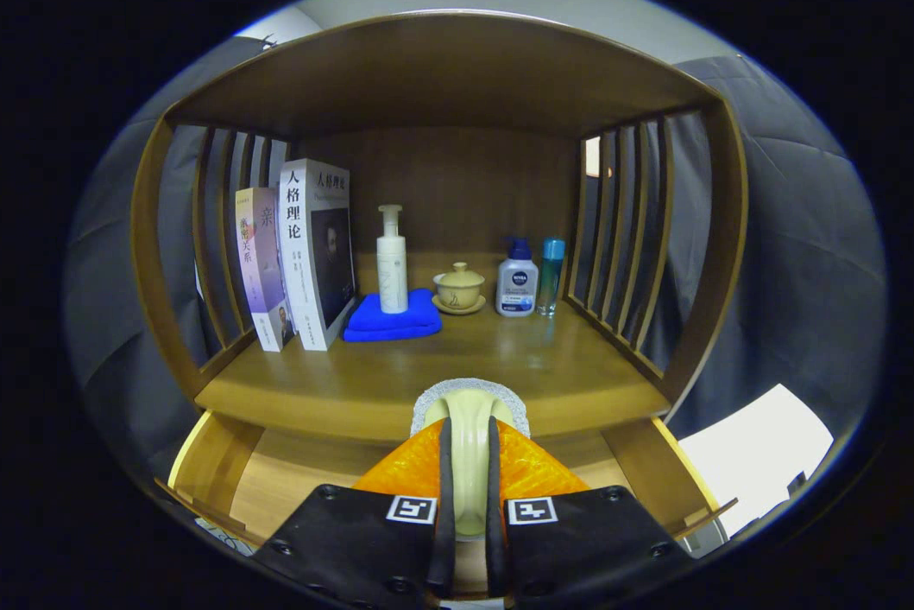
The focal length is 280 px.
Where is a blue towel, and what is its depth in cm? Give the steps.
Location: (373, 326)
Opposite edges: (348, 321), (438, 310)
Span in pixels = √((438 − 348)² + (321 − 310)²) = 91 px
Real span ≈ 12.1 cm
Distance = focal length × real span / span in pixels = 280 × 12.1 / 91 = 37.2 cm
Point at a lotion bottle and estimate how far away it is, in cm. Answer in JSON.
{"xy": [388, 244], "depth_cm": 36.0}
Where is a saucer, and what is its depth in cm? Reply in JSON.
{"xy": [481, 301], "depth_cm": 44.4}
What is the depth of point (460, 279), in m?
0.409
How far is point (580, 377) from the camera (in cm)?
28.8
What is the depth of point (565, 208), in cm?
45.9
